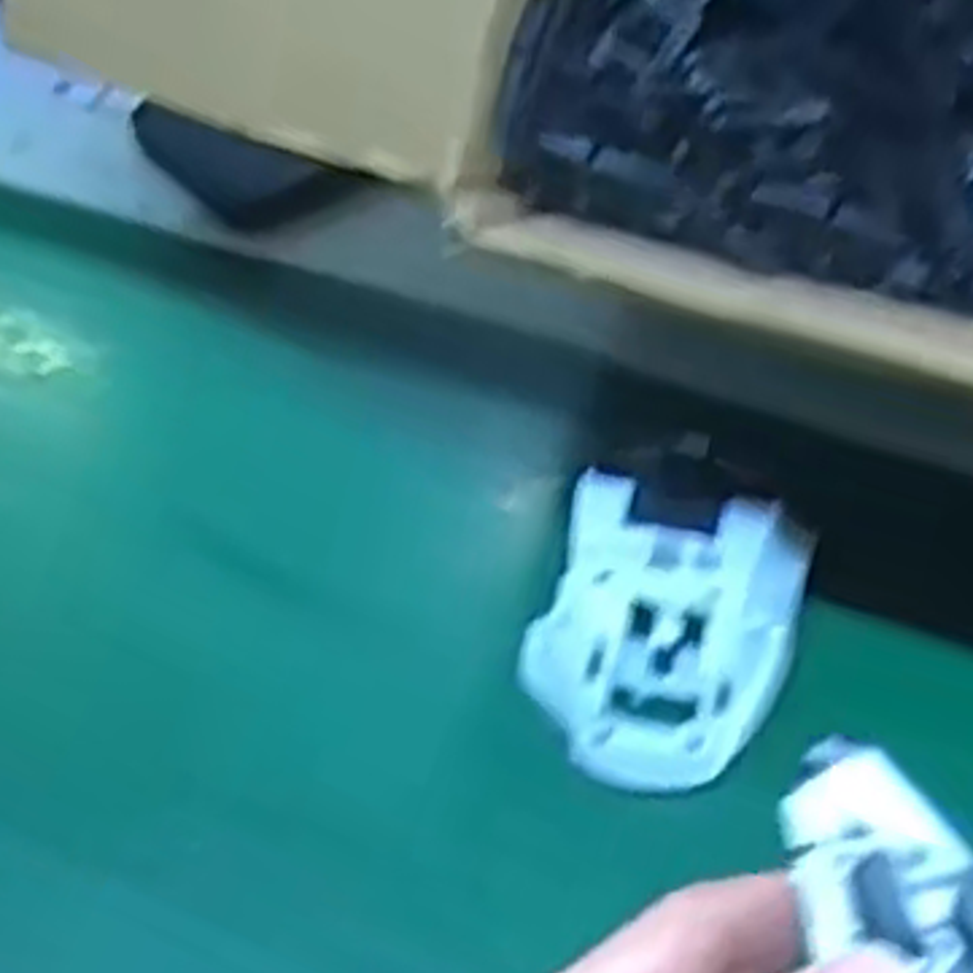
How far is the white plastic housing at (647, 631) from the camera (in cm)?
42.1
